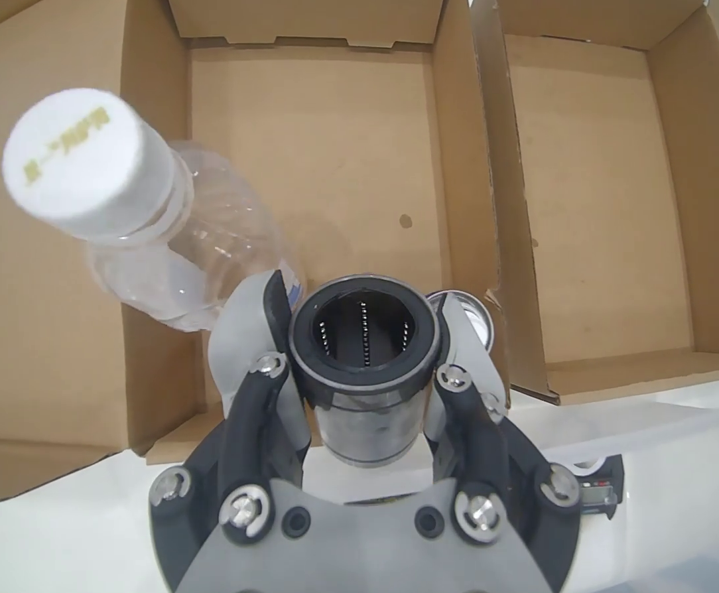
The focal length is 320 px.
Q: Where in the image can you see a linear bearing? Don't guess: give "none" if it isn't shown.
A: (369, 397)
